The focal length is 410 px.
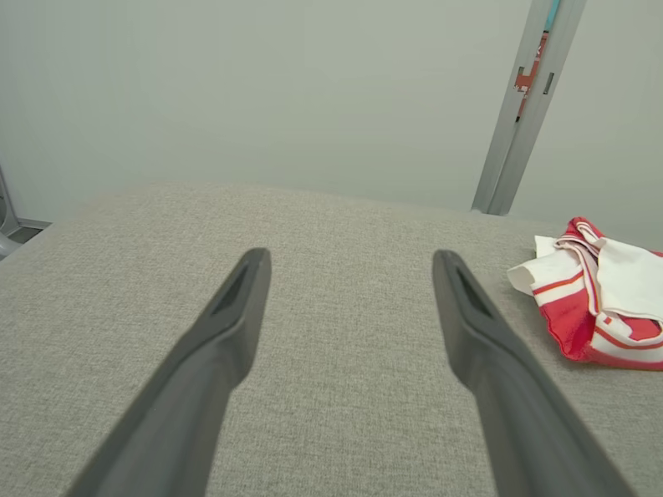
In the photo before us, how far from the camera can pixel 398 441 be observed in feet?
0.691

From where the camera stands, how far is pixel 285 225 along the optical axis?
1.262ft

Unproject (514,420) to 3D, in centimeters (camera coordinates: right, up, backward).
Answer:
(2.9, -2.7, -6.3)

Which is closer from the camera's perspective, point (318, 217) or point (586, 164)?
point (318, 217)

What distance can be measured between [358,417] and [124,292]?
0.608ft

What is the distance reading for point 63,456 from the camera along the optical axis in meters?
0.192

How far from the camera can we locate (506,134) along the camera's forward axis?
0.700m

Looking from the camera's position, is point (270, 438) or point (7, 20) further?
point (7, 20)

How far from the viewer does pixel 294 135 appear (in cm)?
73.4

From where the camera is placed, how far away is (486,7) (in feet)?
1.981

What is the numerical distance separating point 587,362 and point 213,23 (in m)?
0.687

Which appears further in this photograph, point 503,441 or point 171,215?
point 171,215

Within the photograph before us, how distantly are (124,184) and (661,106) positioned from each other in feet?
3.228

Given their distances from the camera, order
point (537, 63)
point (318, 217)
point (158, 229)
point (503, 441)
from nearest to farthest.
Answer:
point (503, 441)
point (158, 229)
point (318, 217)
point (537, 63)

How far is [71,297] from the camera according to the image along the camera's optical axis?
0.285 meters

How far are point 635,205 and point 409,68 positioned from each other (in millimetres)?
499

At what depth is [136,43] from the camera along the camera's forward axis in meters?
0.676

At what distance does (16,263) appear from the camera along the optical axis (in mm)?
328

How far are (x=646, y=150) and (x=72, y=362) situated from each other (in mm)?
870

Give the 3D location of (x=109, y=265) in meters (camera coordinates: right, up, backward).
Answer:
(-0.173, -0.013, -0.318)

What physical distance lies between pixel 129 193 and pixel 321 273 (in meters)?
0.259

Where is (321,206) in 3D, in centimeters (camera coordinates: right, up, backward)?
(-1.0, 4.4, -43.4)

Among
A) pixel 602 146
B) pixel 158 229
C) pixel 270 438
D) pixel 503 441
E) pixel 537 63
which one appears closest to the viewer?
pixel 503 441
